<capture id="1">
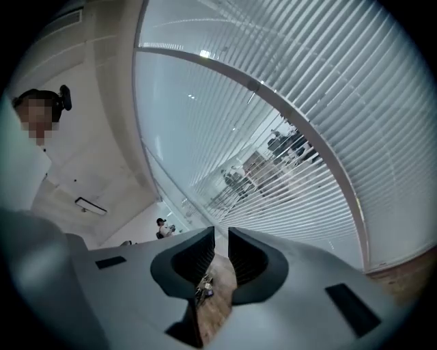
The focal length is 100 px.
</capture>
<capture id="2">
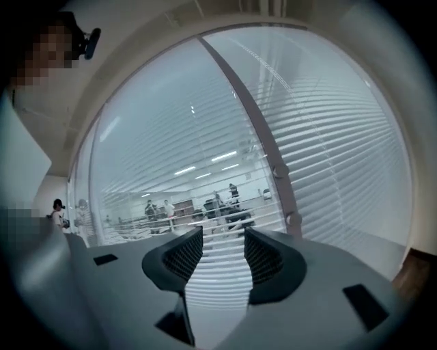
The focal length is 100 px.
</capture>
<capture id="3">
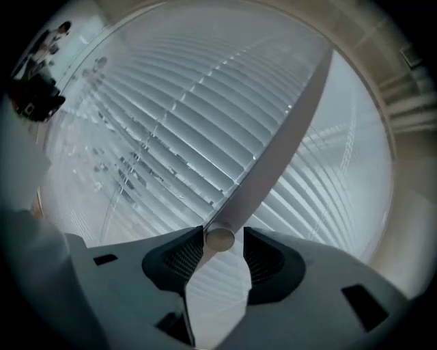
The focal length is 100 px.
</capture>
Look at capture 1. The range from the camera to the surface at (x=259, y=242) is 6.6 centimeters.
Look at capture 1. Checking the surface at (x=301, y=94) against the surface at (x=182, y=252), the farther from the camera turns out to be the surface at (x=301, y=94).
